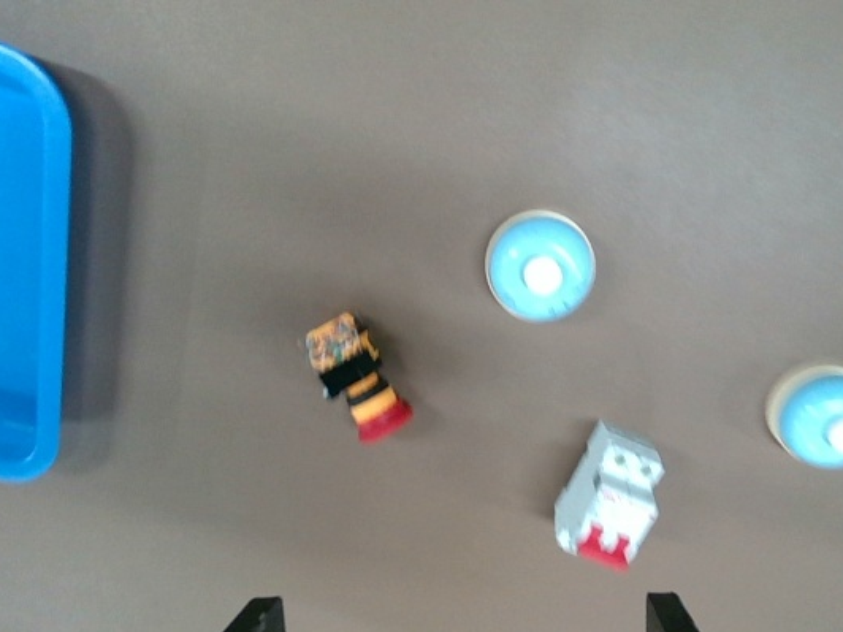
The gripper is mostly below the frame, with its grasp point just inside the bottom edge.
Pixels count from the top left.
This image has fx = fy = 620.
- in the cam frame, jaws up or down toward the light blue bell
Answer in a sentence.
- Going by the hand-eye camera, the hand must shift toward the light blue bell up.
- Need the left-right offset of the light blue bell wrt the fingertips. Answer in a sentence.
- Compared with the fingertips, the light blue bell sits off to the side by 3.0 cm to the right.
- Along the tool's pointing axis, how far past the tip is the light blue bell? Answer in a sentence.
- Depth-wise, along the approach, the light blue bell lies in front of the fingers by 18.2 cm.
